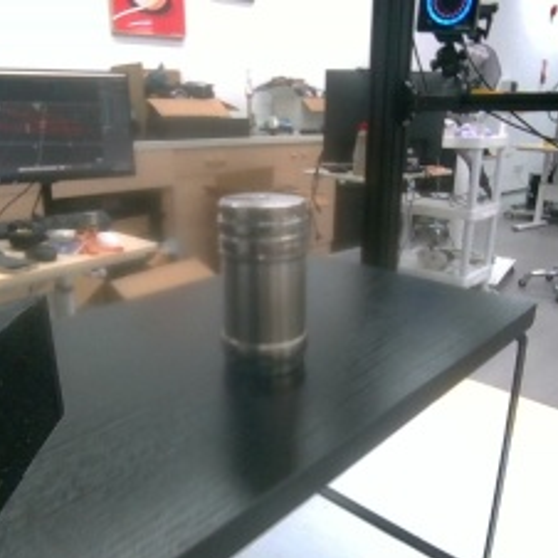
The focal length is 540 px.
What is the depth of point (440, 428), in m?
0.590
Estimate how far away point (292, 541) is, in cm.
43.5
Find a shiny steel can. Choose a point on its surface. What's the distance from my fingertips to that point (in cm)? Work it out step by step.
Where the fingertips would meet: at (306, 333), depth: about 11.4 cm
Shiny steel can: at (265, 218), depth: about 22.4 cm
Forward = object depth - fingertip depth = 22.4 - 11.4 = 11.0 cm
Right of the fingertips: about -0.7 cm
Down from the fingertips: about -4.1 cm
Straight-line distance = sqrt(forward^2 + right^2 + down^2) = sqrt(11.0^2 + (-0.7)^2 + (-4.1)^2) = 11.8 cm
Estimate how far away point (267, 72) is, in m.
3.687
